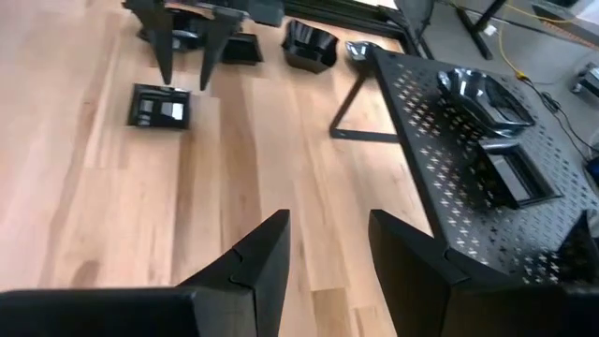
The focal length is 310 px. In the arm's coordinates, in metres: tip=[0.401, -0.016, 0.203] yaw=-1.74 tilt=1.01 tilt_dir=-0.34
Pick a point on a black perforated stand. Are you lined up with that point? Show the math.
Black perforated stand: pixel (449, 168)
Going straight down, the gripper lands at: (253, 322)
Gap right in the image: about 0.139 m
Gap up in the image: about 0.106 m
Image right, in the arm's axes = (cos(yaw), sin(yaw)) = (cos(-1.74), sin(-1.74)) = (-0.168, -0.986)
Image up, in the arm's axes = (-sin(yaw), cos(yaw)) = (0.986, -0.168)
Move = gap right * image right + gap up * image up = 0.139 * (-0.168, -0.986) + 0.106 * (0.986, -0.168) = (0.081, -0.155) m
Goal = tip + move = (0.401, -0.016) + (0.081, -0.155) = (0.482, -0.171) m
Distance to move = sqrt(0.081^2 + (-0.155)^2) = 0.175 m
Lined up (within 0.02 m)? 0.175 >= 0.02, so no
